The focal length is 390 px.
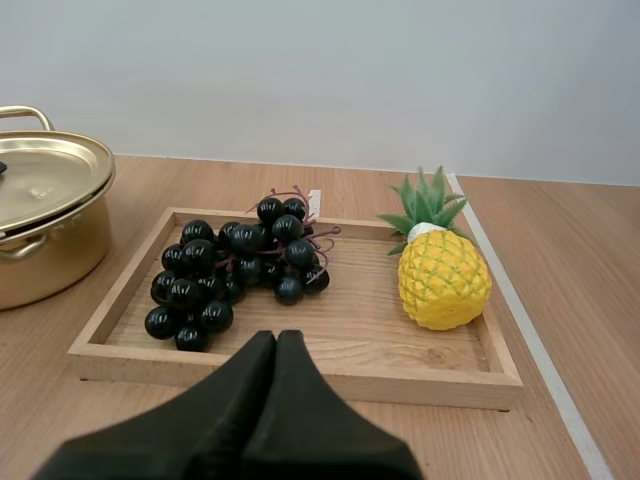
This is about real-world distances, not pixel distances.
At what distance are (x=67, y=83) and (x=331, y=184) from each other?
0.314 m

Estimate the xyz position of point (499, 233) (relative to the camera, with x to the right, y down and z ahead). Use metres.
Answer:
(0.173, -0.009, 0.381)

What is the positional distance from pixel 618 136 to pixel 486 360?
366 millimetres

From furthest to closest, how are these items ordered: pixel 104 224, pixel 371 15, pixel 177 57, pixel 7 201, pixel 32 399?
pixel 177 57
pixel 371 15
pixel 104 224
pixel 7 201
pixel 32 399

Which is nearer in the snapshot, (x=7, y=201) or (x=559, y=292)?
(x=7, y=201)

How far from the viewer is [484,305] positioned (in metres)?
0.244

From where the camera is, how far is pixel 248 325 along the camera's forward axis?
10.30 inches

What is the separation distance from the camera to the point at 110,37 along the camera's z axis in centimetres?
39.8

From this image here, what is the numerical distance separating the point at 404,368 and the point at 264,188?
269 millimetres

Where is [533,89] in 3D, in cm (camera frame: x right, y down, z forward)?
(22.7, -16.6, 41.7)

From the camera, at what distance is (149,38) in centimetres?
39.7

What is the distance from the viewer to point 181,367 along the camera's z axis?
222mm

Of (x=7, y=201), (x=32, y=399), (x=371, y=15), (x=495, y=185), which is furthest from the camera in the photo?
(x=495, y=185)

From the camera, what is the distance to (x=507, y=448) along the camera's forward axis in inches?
8.36

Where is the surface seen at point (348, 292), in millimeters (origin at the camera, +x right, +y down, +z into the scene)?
(19, 37, 292)

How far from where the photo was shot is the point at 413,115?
439 millimetres

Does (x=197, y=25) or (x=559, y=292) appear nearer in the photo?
(x=559, y=292)

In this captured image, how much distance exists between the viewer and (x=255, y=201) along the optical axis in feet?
1.334

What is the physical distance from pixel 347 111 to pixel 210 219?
0.204 m

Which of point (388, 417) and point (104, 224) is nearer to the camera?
point (388, 417)

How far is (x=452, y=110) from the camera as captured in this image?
17.06 inches

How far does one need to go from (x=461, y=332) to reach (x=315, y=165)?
283 mm

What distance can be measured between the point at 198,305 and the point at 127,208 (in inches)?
8.05
